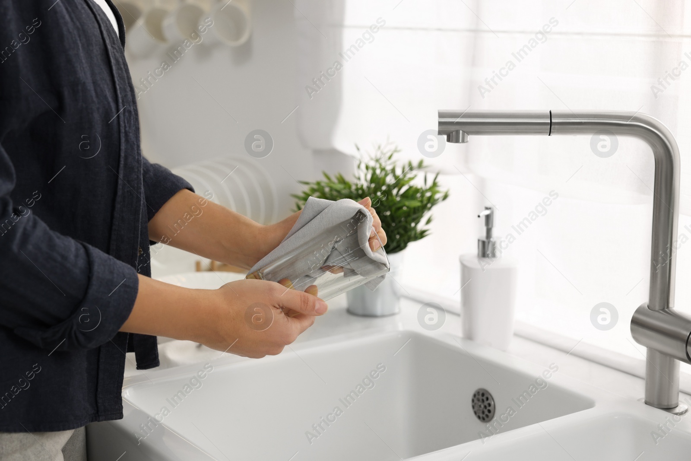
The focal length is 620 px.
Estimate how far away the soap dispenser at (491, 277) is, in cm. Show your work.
Opposite edges: (486, 206), (491, 345)
Actual size ≈ 20.5 cm
Apparent size = √((491 - 486)² + (345 - 206)²) = 139 px
Distance = focal length × actual size / apparent size = 620 × 20.5 / 139 = 91.4 cm
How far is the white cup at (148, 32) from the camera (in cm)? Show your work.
Opposite edges: (149, 8), (149, 56)
Actual size ≈ 10.3 cm
Apparent size = 56 - 8 = 48 px
Distance = focal length × actual size / apparent size = 620 × 10.3 / 48 = 133.0 cm
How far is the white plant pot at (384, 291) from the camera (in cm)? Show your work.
Opposite edges: (387, 253), (387, 315)
Actual size ≈ 10.7 cm
Apparent size = 315 - 253 = 62 px
Distance = focal length × actual size / apparent size = 620 × 10.7 / 62 = 107.0 cm
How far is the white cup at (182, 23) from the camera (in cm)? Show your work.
Opposite edges: (206, 0), (168, 41)
Actual size ≈ 12.2 cm
Apparent size = √((206 - 168)² + (41 - 0)²) = 56 px
Distance = focal length × actual size / apparent size = 620 × 12.2 / 56 = 135.1 cm
